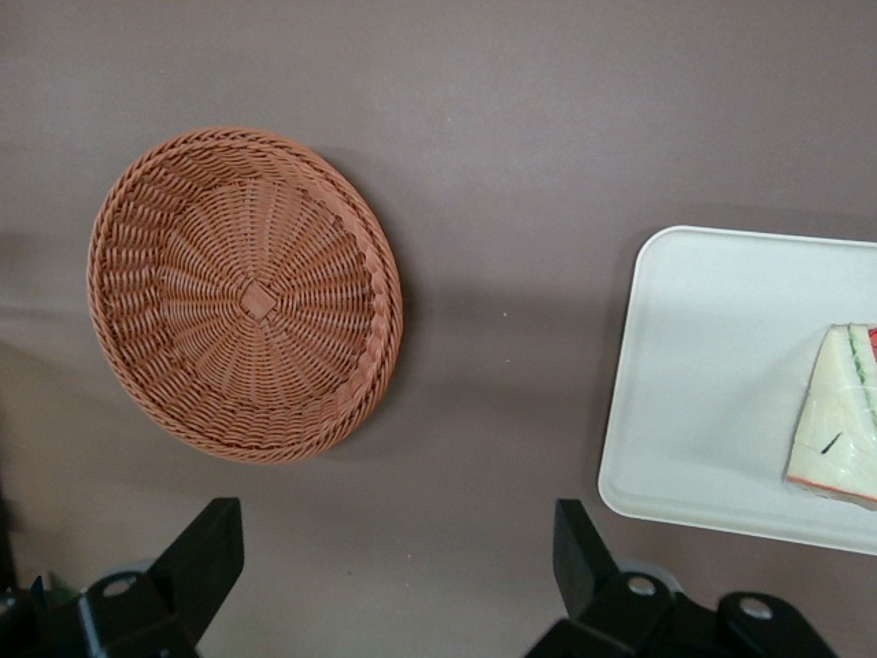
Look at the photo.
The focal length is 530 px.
The straight-line distance between the gripper tips and the tray near 732,309 is 15.1 in.
The scene depth at the basket near 244,295 is 19.5 in.
In the wrist camera frame, the gripper points at the basket near 244,295 by going up.
The side offset from the fingertips to the basket near 244,295 works out to 6.7 in to the left.
